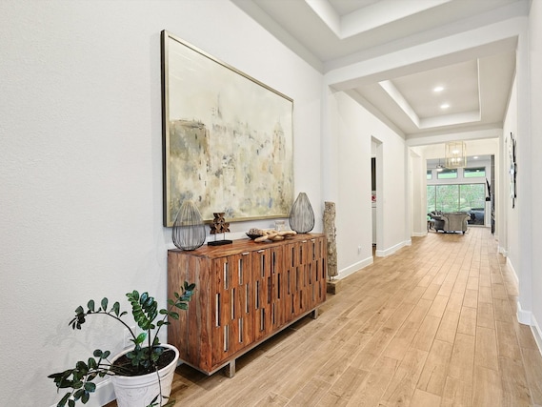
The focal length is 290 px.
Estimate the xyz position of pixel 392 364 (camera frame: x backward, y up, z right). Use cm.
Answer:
(-194, -107, 81)

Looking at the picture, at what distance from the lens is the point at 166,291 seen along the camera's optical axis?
1848 millimetres

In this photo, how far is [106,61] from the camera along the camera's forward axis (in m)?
1.54

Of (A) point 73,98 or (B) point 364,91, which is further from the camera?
(B) point 364,91

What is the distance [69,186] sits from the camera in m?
1.39

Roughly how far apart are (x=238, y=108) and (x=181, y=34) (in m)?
0.64

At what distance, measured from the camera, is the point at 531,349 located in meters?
2.13

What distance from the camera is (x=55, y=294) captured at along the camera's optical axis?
134 cm

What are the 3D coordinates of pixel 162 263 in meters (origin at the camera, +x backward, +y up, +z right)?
(-1.83, -0.38, -0.69)

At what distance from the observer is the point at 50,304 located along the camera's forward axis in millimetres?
1325

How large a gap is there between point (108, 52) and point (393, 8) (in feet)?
8.58

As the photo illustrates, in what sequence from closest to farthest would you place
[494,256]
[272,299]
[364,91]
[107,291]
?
[107,291] → [272,299] → [364,91] → [494,256]

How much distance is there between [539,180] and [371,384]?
73.6 inches

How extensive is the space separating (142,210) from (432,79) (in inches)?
185

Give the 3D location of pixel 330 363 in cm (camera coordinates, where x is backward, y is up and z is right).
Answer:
(-195, -107, 39)

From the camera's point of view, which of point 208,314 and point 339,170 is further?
point 339,170

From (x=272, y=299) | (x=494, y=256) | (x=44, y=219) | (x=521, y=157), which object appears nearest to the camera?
(x=44, y=219)

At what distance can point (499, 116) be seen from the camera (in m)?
5.78

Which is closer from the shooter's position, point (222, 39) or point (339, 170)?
point (222, 39)

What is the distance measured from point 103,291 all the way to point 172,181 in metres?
0.72

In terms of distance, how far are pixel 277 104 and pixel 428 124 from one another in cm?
525

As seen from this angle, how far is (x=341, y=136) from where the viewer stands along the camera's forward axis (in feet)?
13.5

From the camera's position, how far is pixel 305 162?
330 centimetres
